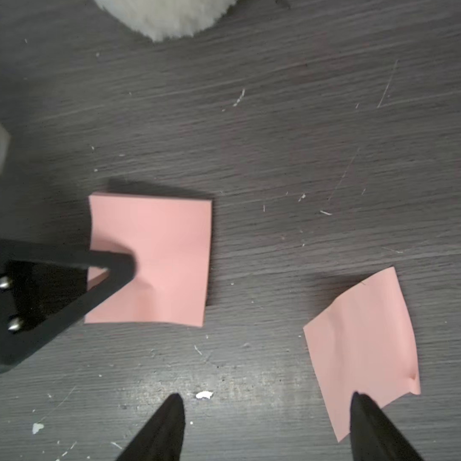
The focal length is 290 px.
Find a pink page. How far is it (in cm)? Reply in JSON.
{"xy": [359, 336], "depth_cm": 18.4}
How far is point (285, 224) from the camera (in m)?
0.192
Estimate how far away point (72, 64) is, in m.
0.201
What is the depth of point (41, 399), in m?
0.221
